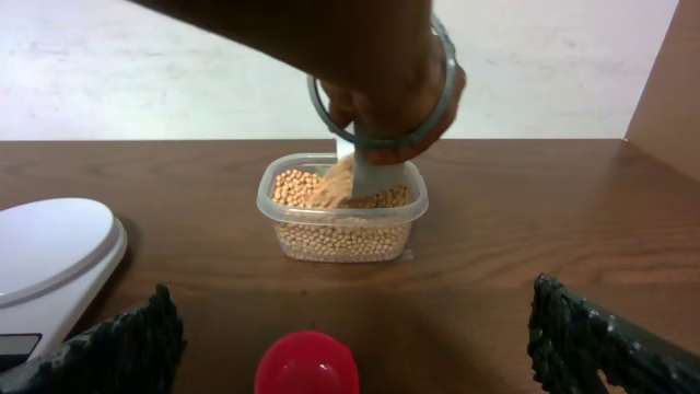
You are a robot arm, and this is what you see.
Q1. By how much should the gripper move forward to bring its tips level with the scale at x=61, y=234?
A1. The along-axis distance from the fingertips to the scale at x=61, y=234 works out to 19.5cm.

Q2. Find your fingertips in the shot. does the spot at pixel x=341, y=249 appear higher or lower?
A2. The spot at pixel x=341, y=249 is higher in the shot.

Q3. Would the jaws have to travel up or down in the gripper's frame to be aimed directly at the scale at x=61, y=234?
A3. For pointing at the scale at x=61, y=234, the required vertical shift in gripper coordinates is down.

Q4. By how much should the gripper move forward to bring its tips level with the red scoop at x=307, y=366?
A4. The along-axis distance from the fingertips to the red scoop at x=307, y=366 works out to 9.8cm.

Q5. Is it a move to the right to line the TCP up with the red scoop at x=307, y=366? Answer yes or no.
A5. No.

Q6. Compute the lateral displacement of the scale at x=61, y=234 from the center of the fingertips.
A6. Measured sideways from the fingers, the position of the scale at x=61, y=234 is 25.3cm left.

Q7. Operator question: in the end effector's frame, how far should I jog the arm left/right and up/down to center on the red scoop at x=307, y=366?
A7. The sideways and vertical offset from the gripper's axis to the red scoop at x=307, y=366 is 2.7cm left and 13.3cm down.

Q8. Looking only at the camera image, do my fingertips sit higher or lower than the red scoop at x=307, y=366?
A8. The fingertips are higher in the camera image.

